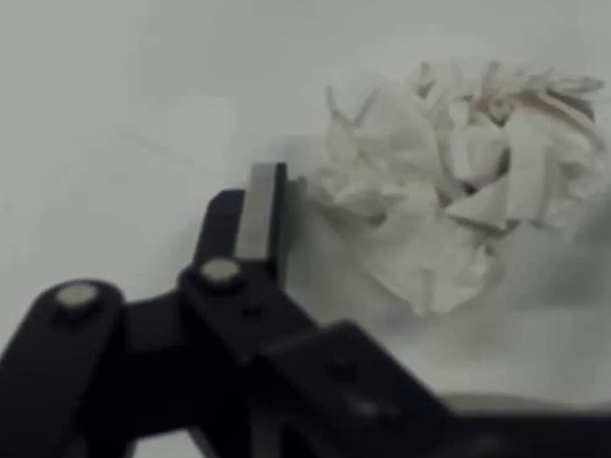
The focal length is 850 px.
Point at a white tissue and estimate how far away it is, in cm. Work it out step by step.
Position in the image: (464, 152)
Edge pixels: (311, 192), (591, 182)
Size in the image = √((591 - 311)² + (192 - 182)²) = 280 px
Physical size ≈ 4.6 cm
Distance = focal length × physical size / size in the image = 850 × 4.6 / 280 = 14.0 cm
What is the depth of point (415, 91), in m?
0.15
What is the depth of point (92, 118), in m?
0.16
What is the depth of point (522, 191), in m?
0.13
